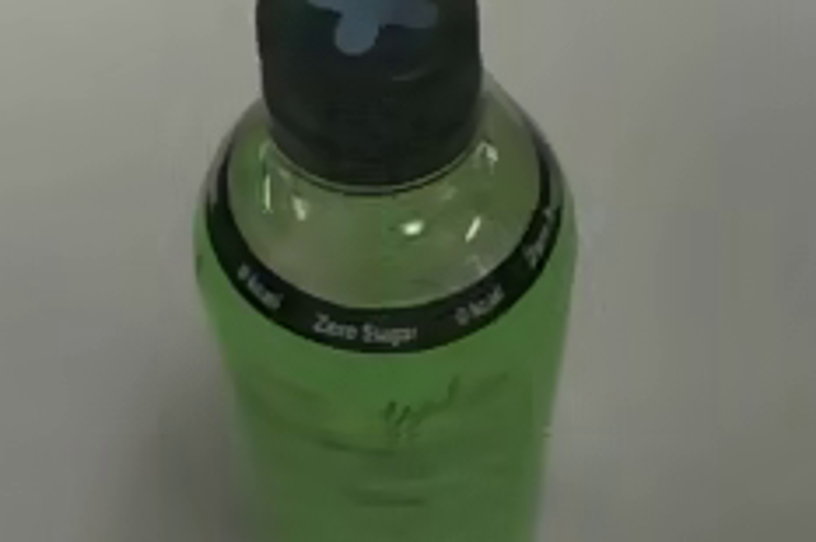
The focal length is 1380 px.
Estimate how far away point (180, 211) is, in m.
0.411
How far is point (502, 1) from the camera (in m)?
0.453
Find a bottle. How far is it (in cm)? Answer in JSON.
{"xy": [386, 284], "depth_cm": 20.3}
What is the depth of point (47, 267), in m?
0.401
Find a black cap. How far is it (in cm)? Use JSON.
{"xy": [369, 50], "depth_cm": 17.8}
